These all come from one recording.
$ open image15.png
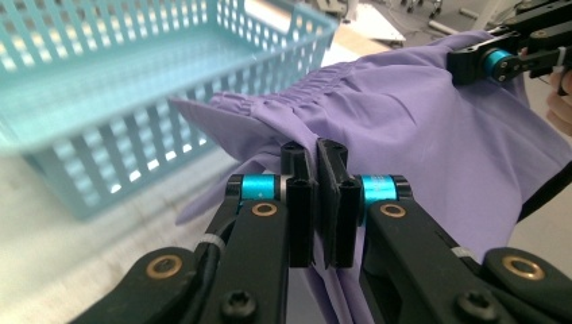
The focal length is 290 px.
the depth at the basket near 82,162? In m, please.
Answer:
0.171
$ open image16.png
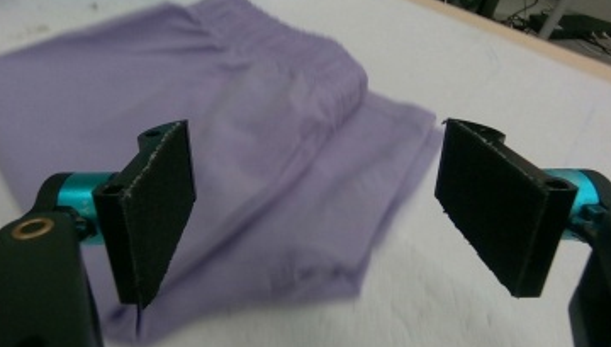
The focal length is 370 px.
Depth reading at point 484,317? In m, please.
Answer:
0.163
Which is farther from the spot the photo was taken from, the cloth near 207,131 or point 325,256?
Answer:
cloth near 207,131
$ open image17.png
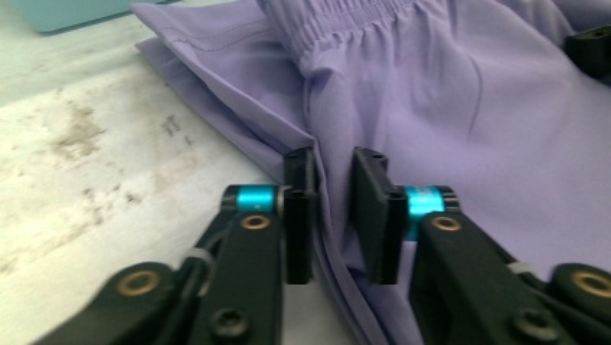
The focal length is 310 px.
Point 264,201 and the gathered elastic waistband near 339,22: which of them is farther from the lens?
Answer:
gathered elastic waistband near 339,22
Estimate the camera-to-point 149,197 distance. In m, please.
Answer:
0.102
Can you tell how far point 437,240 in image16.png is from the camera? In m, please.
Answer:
0.186
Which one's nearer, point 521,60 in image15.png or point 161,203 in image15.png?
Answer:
point 521,60 in image15.png
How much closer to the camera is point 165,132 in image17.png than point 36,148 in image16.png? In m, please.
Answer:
0.066
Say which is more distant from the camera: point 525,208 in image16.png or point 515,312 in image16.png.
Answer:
point 515,312 in image16.png
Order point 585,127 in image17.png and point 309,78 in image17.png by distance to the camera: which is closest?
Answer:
point 309,78 in image17.png
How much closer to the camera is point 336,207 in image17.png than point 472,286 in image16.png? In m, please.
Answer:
0.080
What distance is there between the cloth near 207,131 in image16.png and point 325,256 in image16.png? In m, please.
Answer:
0.084
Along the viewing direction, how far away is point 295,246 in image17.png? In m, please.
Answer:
0.077
